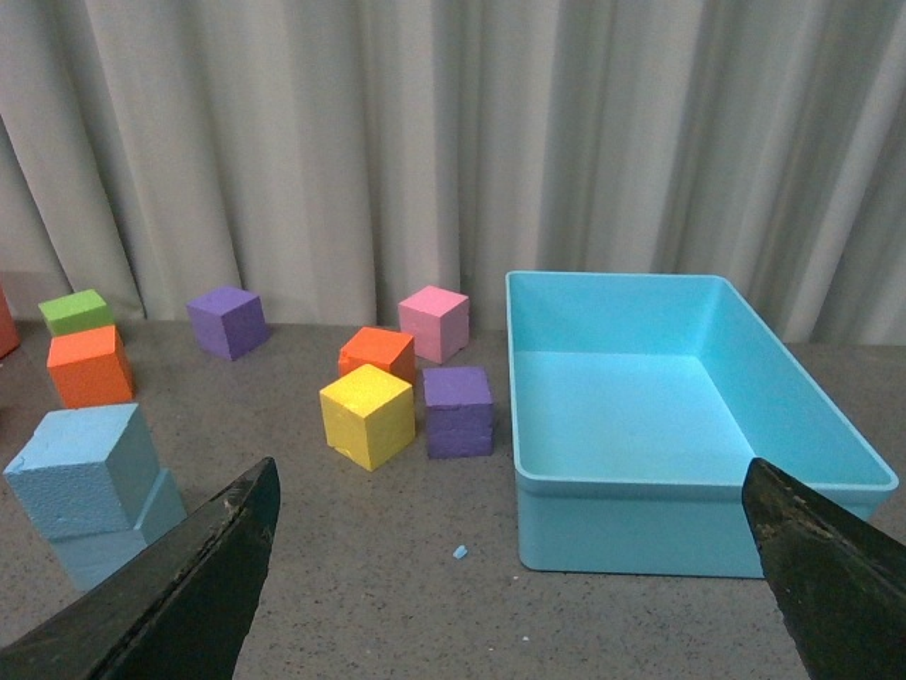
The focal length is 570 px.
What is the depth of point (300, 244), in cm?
68.3
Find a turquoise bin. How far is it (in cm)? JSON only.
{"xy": [666, 503], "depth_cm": 35.3}
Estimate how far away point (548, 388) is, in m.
0.605
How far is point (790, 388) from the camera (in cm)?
46.3
